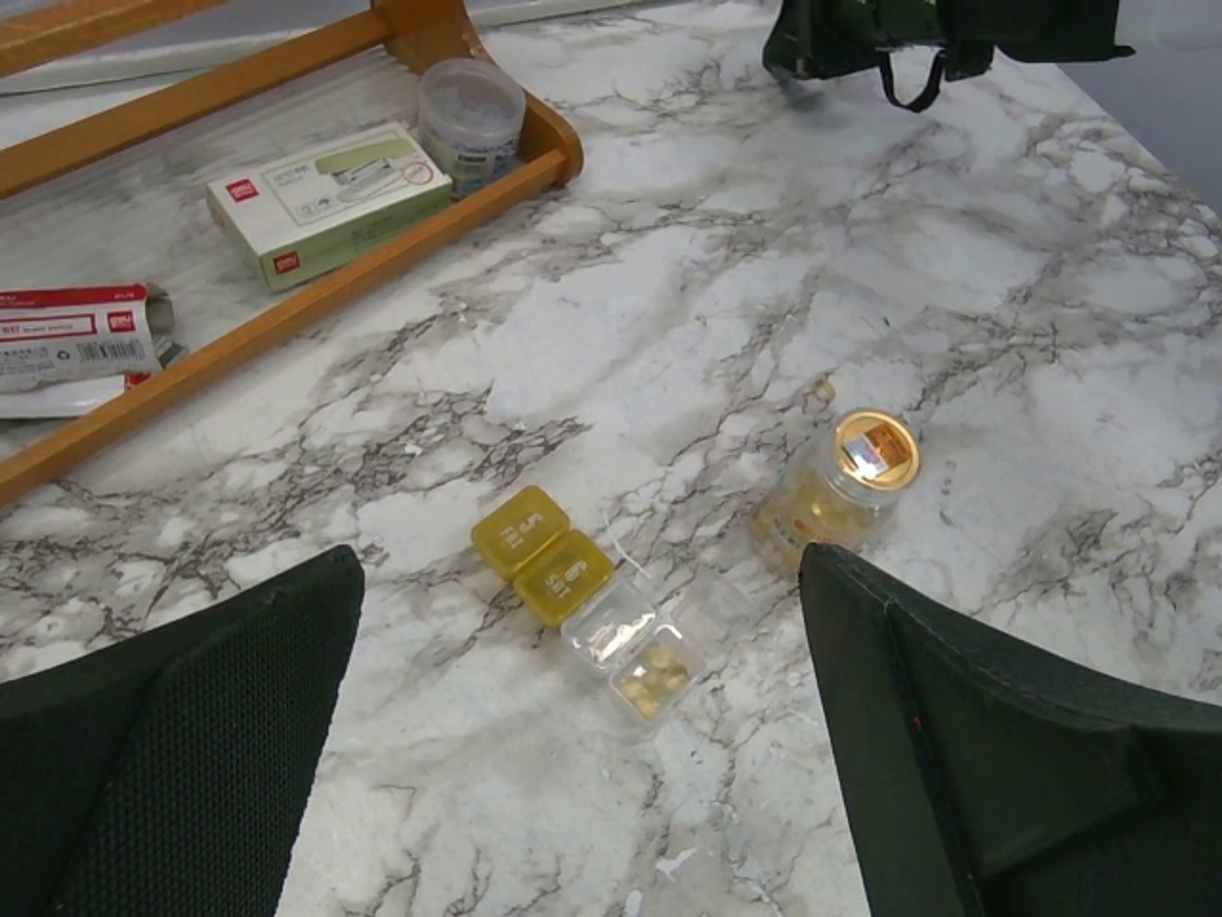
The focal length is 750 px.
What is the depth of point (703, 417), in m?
0.411
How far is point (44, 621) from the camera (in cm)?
30.8
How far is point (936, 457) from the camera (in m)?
0.425
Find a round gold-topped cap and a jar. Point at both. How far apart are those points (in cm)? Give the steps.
Round gold-topped cap: at (875, 447), depth ≈ 30.2 cm
Jar: at (842, 486), depth ≈ 30.2 cm
Gap across the image ≈ 2.0 cm
Depth gap = 30.2 − 30.2 = 0.0 cm
Distance = √(gap across the image² + depth gap²) = √(2.0² + 0.0²) = 2.0 cm
